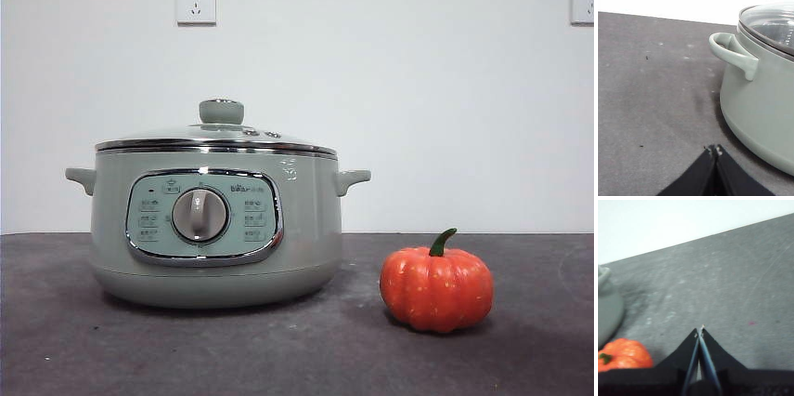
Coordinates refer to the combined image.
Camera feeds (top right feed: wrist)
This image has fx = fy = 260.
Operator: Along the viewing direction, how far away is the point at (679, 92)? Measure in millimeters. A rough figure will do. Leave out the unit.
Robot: 414
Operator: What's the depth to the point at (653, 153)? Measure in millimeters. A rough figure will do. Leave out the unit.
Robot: 296
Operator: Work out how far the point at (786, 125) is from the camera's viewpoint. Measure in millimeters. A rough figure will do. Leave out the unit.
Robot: 241
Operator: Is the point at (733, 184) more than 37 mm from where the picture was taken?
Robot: yes
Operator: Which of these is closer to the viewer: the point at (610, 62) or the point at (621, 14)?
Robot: point at (610, 62)
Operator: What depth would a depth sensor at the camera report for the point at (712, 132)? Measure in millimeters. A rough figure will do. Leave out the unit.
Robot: 339
